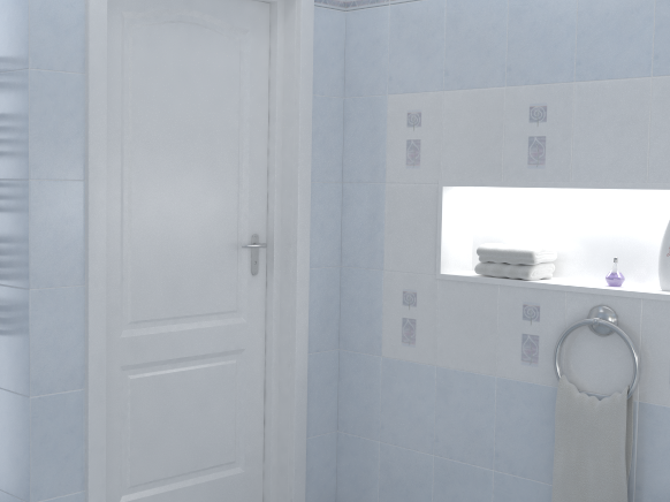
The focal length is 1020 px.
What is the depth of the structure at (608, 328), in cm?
324.6
